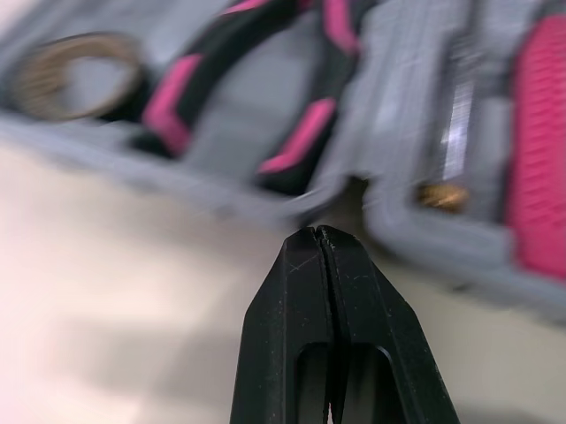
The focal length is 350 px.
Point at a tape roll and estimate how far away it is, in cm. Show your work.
Pixel: (40, 77)
Edge pixels: (14, 76), (147, 76)
Size in the image = 147 - 14 = 133 px
Actual size ≈ 4.0 cm
Distance = focal length * actual size / size in the image = 350 * 4.0 / 133 = 10.5 cm
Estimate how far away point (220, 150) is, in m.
0.098
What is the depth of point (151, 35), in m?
0.118
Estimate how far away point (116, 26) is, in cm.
12.5
